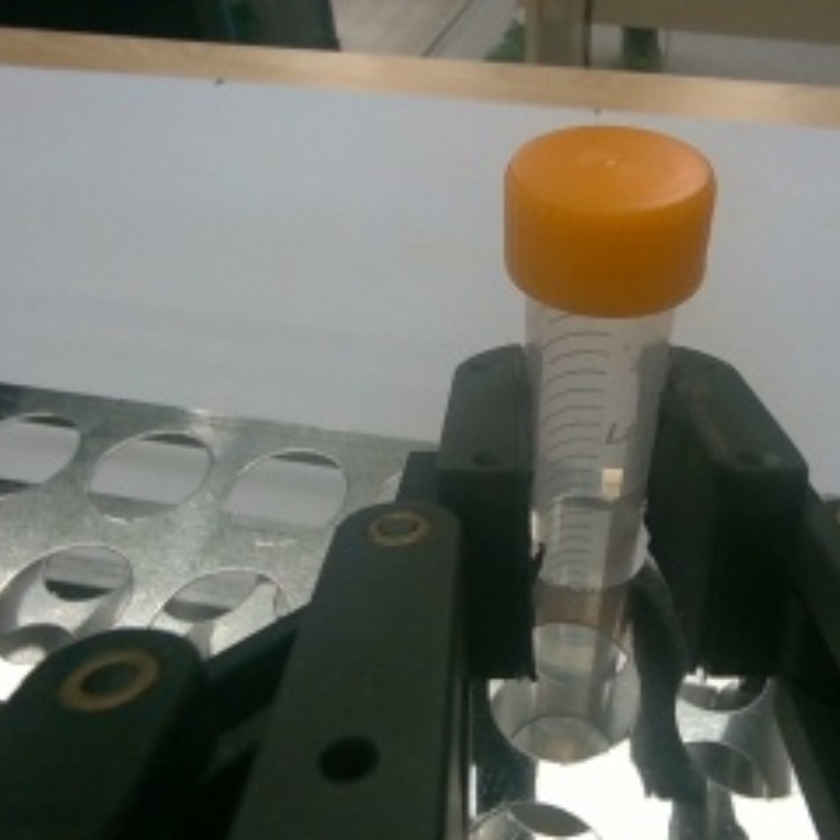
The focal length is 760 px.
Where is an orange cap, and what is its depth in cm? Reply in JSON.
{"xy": [610, 187], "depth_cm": 6.7}
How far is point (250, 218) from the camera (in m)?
0.31
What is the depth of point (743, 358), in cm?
25.0
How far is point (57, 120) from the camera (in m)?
0.37
